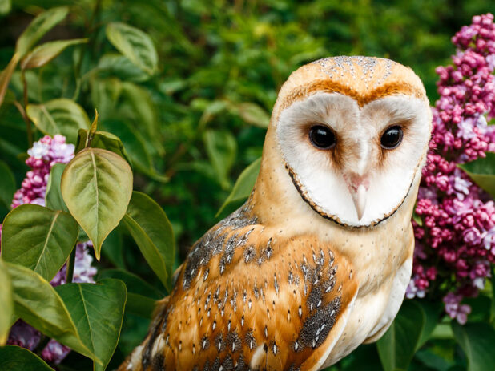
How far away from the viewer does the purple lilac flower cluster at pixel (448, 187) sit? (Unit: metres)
0.446 metres.
